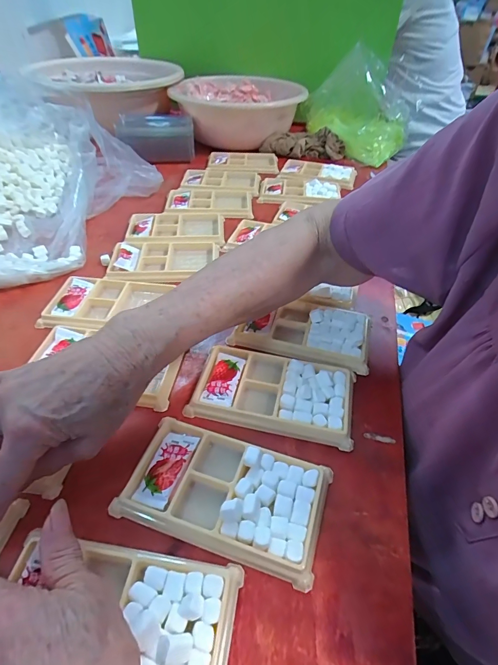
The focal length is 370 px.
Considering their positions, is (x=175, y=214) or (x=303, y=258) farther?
(x=175, y=214)

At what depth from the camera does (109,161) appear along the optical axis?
63.9 cm

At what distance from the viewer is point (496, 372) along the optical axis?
0.237 metres

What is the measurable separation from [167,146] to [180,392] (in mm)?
561

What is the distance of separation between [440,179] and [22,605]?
1.110ft

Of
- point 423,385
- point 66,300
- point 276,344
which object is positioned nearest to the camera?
point 423,385

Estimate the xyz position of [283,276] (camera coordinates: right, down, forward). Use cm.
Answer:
(3.0, -4.8, 31.7)

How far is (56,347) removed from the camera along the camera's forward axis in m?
0.350

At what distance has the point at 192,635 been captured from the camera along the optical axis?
19.6 cm

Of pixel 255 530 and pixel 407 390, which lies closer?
pixel 255 530

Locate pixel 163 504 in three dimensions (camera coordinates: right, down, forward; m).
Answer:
(-0.057, 0.114, 0.246)

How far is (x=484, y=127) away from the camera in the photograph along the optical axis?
22.2 centimetres

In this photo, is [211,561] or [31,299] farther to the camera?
[31,299]

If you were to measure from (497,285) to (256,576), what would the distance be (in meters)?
0.241

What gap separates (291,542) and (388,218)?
0.768ft

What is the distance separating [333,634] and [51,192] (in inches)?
24.60

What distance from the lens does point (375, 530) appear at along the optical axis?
24.8 centimetres

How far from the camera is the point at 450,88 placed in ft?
3.348

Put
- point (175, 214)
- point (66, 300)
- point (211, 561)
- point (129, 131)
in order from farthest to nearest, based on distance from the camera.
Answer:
point (129, 131)
point (175, 214)
point (66, 300)
point (211, 561)

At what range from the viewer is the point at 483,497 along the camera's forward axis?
245mm

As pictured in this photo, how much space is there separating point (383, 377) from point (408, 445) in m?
0.067

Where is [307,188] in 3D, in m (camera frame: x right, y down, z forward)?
(0.098, -0.241, 0.620)

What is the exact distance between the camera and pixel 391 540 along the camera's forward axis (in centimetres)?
24.3
